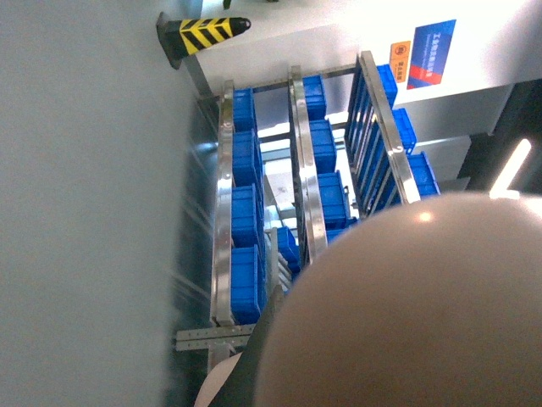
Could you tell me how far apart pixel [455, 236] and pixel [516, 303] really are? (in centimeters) 1.5 centimeters
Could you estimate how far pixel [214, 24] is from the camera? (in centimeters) 233.3 centimeters
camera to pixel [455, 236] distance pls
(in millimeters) 66 millimeters
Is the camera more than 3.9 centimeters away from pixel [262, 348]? yes
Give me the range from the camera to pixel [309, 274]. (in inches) 3.0 inches
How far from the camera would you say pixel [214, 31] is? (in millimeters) 2341 millimeters
